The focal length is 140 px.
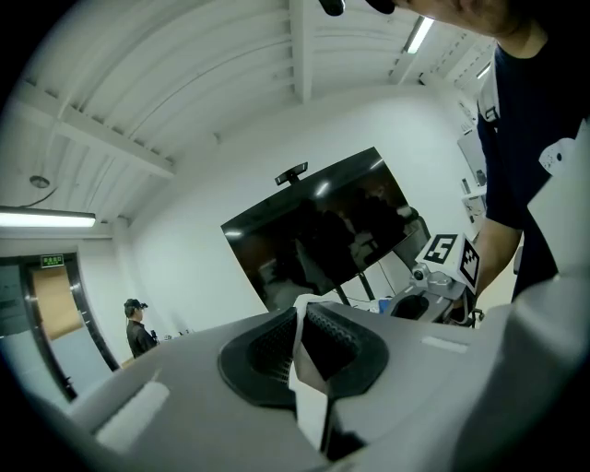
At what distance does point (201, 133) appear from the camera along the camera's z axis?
118.5 cm

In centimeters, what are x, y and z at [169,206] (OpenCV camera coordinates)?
(-155.1, -31.6, 133.2)

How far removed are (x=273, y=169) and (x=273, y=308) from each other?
4.010 ft

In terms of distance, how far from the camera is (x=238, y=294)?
4.186 feet

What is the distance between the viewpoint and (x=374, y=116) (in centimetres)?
128.6

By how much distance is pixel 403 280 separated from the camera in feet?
3.396

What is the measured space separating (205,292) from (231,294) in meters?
0.337

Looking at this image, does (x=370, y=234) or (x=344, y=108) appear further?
(x=344, y=108)

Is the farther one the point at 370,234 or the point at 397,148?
the point at 397,148

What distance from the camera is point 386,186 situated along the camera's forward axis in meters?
0.842

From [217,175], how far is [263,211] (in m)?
0.943

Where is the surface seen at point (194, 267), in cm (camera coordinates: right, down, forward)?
(-112.2, 39.6, 130.1)

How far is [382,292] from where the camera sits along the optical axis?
104.5 cm

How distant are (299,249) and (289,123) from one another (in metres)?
1.396

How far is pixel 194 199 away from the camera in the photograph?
1.322 meters

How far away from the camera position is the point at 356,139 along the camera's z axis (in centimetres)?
128.7

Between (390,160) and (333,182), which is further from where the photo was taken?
(390,160)
